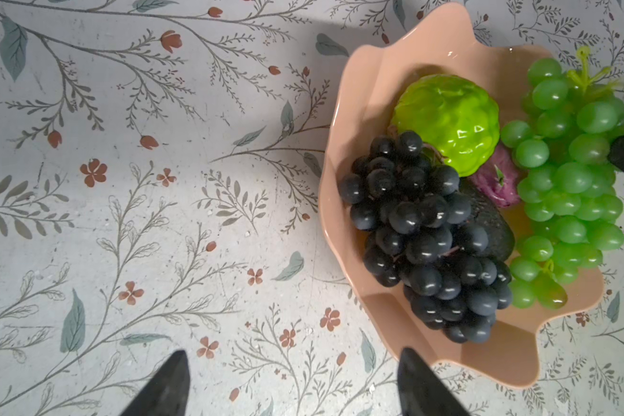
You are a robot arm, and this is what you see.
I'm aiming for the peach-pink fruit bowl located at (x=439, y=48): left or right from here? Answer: right
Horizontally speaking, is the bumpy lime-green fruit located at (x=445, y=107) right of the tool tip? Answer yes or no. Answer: yes
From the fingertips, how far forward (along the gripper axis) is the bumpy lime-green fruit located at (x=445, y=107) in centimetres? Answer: 15.4cm
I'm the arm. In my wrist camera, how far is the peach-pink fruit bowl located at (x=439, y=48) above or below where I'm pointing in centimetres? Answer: up: 6.4cm
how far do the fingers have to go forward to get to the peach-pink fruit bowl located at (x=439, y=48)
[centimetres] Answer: 20.8cm
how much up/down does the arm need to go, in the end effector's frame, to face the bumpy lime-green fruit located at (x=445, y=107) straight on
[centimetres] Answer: up: 3.4cm
